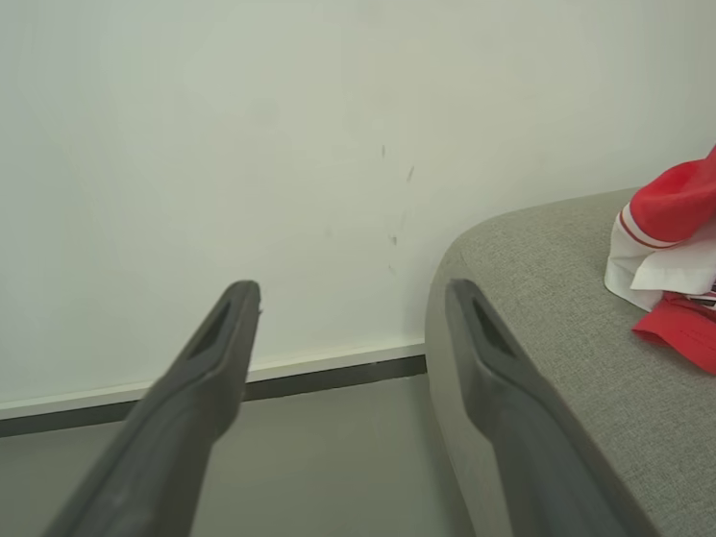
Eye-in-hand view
Quick one: depth of point (393, 39) in centimetres? Answer in a sentence.
Answer:
Its depth is about 53.8 cm.
closest to cam between point (37, 331) and point (686, 470)? Answer in a sentence.
Answer:
Point (686, 470) is closer.
If I'm looking through this camera, how far away is point (684, 109) in centimetres? Tell me briefly.
Answer:
Around 59.0 cm.
what is distance of point (557, 62) to the camera
Give it in centimetres. Answer in a sentence.
Answer:
Its depth is about 55.8 cm.
Report the depth value at point (308, 494). Give it in centimetres. Tell me briefly.
Answer:
Depth: 61.2 cm.
Tell me how far into the scene point (595, 39) sits, measured from the camera. Give it in centimetres. Tell me briefly.
Answer:
Close to 54.7 cm.
How far from point (393, 39) is point (686, 470) in centimetres? Tell me briefly.
Answer:
Roughly 50.1 cm.
